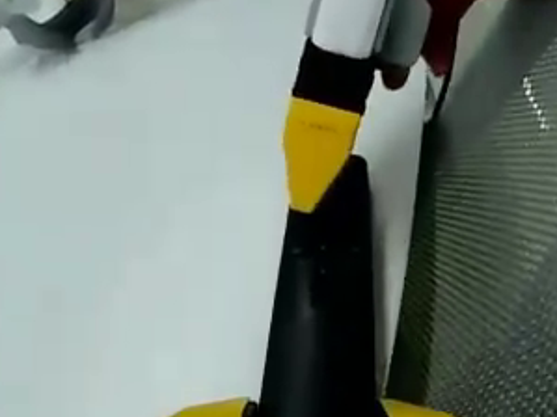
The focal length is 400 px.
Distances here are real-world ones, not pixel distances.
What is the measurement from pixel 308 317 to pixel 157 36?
432 mm

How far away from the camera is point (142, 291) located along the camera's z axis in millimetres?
170

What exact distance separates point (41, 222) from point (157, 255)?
93 mm

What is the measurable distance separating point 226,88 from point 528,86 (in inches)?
8.94

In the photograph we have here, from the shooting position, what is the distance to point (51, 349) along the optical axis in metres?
0.15

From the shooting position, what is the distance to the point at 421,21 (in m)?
0.13

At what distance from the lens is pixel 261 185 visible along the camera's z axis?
214 millimetres

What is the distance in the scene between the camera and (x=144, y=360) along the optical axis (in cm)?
14.5

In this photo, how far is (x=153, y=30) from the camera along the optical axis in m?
0.47

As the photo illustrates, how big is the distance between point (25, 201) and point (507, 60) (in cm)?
30.6

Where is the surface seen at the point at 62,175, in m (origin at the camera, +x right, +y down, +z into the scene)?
(-0.151, -0.022, 0.244)

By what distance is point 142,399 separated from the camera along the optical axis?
0.13m

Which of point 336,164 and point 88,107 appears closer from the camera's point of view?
point 336,164

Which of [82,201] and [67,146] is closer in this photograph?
[82,201]

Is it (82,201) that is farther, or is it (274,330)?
(82,201)

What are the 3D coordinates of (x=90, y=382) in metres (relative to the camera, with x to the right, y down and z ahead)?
(-0.079, 0.071, 0.138)

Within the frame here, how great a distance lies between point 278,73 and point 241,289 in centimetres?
21.3

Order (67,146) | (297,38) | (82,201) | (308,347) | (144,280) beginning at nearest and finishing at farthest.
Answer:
(308,347), (144,280), (82,201), (67,146), (297,38)

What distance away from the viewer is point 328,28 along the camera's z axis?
0.13 metres

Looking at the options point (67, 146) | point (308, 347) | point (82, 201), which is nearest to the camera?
point (308, 347)

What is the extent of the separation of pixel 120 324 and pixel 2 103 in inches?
15.07

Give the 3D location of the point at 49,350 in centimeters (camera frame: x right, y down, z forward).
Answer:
(-10.6, 6.4, 14.9)

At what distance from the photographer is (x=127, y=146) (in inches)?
10.22
